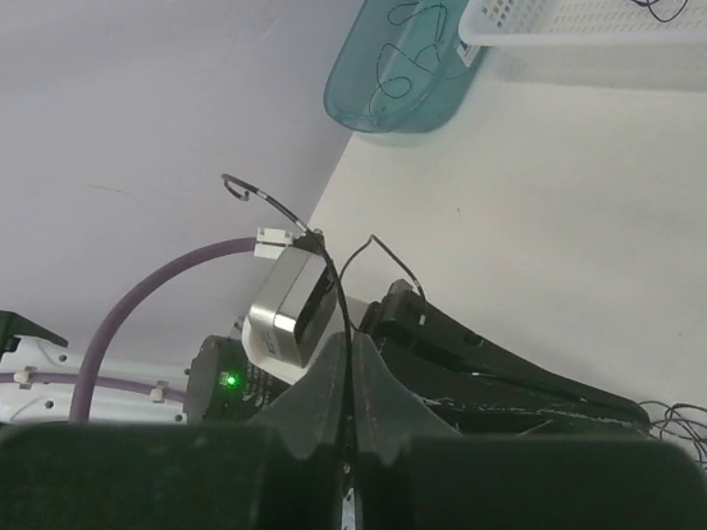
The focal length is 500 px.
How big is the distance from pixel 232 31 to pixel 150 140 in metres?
0.205

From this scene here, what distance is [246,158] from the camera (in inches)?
32.83

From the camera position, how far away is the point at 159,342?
0.838 metres

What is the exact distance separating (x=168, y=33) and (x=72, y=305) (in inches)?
16.54

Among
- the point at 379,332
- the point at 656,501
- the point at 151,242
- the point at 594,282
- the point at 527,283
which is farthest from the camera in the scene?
the point at 151,242

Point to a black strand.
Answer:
[338,292]

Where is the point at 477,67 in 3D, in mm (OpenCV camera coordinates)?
(172, -275, 705)

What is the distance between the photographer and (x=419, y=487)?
0.103ft

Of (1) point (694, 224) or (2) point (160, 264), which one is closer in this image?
(1) point (694, 224)

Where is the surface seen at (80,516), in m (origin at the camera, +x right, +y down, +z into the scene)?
(-0.017, 0.015, 0.030)

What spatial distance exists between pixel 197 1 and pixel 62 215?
36.0 cm

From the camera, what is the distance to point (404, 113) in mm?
667

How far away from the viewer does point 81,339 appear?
76.5 cm

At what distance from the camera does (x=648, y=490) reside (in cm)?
3.0

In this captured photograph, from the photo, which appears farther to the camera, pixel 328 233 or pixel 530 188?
pixel 328 233

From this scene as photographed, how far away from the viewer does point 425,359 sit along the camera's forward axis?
243 mm

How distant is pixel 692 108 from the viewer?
0.494 meters

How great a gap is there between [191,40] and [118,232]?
0.990 ft
